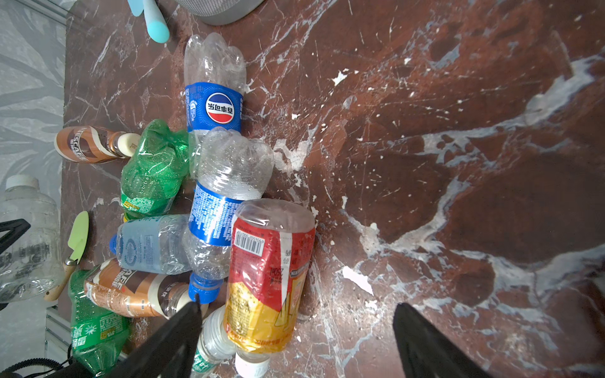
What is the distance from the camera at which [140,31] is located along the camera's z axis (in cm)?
35.7

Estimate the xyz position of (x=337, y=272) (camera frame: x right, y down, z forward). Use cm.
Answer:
(3.6, 6.4, 17.8)

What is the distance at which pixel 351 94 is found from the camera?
178 millimetres

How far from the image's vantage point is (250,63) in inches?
9.21

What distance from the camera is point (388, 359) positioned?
0.157 metres

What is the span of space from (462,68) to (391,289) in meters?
0.152

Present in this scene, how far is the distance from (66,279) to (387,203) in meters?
0.631

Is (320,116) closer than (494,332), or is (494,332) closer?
(494,332)

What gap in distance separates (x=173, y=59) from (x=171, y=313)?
315mm

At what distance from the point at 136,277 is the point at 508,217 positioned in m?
0.348

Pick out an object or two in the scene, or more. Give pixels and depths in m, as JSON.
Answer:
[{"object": "red-and-yellow labelled bottle", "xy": [272, 272], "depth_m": 0.146}]

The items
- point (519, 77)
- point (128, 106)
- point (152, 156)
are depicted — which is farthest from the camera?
point (128, 106)

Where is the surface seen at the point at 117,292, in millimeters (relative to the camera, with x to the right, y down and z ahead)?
(-205, 110, 246)

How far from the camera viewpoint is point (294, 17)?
209 mm

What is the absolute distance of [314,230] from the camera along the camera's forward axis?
0.172 metres

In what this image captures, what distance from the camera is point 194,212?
7.19 inches

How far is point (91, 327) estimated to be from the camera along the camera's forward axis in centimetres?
28.9

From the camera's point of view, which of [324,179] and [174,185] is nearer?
[324,179]
